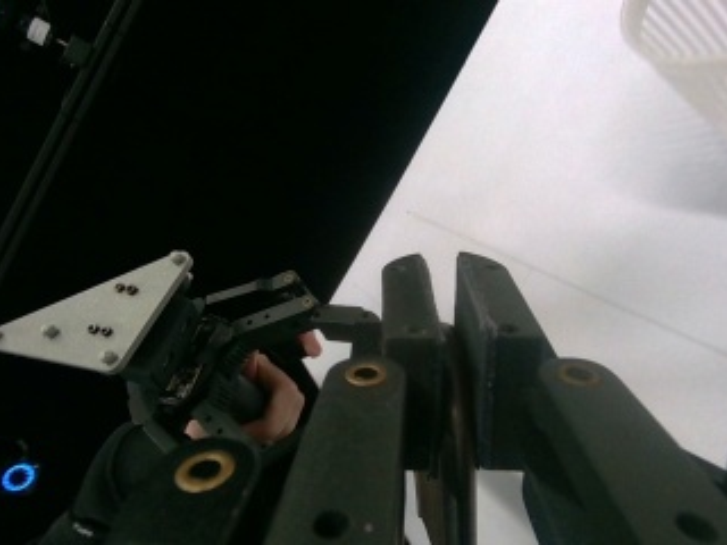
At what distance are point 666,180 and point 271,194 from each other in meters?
0.915

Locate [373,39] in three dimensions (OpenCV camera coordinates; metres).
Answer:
(0.024, -0.525, 1.110)

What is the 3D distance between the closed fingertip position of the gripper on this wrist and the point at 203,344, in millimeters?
179

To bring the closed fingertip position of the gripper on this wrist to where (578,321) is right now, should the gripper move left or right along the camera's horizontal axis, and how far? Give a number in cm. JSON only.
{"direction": "right", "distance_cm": 11.3}

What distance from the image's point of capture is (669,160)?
27.8 centimetres

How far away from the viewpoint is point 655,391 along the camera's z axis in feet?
0.768

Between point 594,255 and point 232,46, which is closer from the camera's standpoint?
point 594,255

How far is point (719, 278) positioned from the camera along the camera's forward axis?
229 millimetres

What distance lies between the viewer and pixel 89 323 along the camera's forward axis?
22.1cm

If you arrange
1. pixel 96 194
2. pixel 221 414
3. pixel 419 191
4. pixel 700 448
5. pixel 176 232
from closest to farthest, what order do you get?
pixel 700 448 → pixel 221 414 → pixel 419 191 → pixel 96 194 → pixel 176 232

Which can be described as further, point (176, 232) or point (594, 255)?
point (176, 232)

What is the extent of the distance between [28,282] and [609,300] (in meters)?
1.015

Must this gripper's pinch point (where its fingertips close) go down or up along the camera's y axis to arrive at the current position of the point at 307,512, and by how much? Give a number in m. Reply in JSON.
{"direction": "down", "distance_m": 0.017}

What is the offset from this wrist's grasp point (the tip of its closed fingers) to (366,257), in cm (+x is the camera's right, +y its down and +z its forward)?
(-1.1, -2.2, 43.0)

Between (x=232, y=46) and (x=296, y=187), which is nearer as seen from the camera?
(x=232, y=46)

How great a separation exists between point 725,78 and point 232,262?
1019 mm

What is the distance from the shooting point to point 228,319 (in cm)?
27.3

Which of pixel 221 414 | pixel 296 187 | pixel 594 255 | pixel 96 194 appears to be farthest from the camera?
pixel 296 187

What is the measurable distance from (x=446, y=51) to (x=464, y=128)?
81.5 cm

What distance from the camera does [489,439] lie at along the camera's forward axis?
0.077 meters

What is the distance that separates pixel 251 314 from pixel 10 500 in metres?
1.079

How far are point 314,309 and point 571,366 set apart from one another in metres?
0.199

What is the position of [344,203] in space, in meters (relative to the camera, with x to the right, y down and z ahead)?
(-0.044, -0.163, 1.171)

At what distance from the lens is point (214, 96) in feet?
3.312

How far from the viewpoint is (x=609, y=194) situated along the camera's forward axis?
0.304m

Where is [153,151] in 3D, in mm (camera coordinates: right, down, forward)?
(-407, -237, 986)

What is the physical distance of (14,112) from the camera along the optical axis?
0.893m
